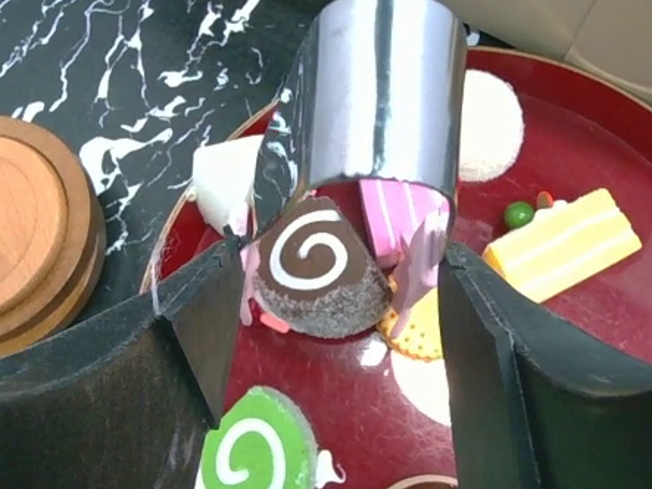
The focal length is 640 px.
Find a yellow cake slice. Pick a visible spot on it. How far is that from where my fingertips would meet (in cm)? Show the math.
Where the fingertips would meet: pixel (335, 259), depth ≈ 14.9 cm
Yellow cake slice: pixel (552, 254), depth ≈ 29.0 cm
Forward = object depth - fingertip depth = 29.0 - 14.9 = 14.1 cm
Right of the fingertips ≈ 9.1 cm
Down from the fingertips ≈ 1.5 cm
Total distance = √(forward² + right² + down²) = √(14.1² + 9.1² + 1.5²) = 16.8 cm
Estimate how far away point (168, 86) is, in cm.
35.1
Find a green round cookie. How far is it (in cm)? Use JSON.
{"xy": [256, 464], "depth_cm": 25.2}
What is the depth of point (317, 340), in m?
0.302
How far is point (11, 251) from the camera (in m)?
0.277
